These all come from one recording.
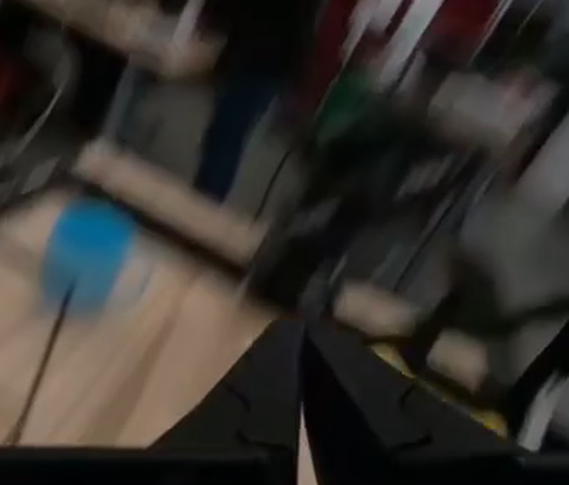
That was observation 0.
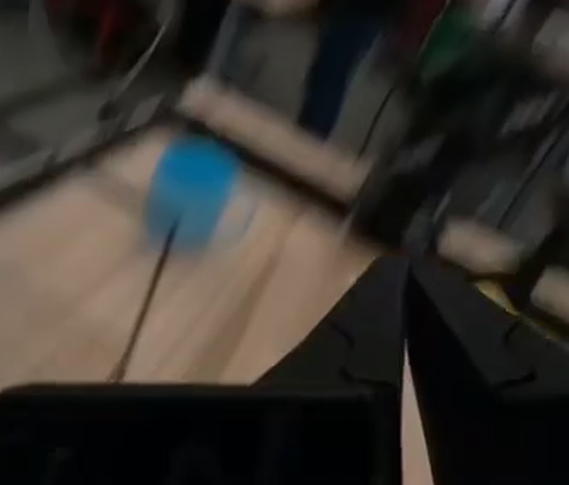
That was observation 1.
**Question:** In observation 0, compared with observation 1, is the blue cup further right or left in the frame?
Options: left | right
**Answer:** left

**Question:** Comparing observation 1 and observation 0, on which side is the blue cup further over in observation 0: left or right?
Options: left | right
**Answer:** left

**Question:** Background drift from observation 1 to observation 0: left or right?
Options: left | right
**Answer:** left

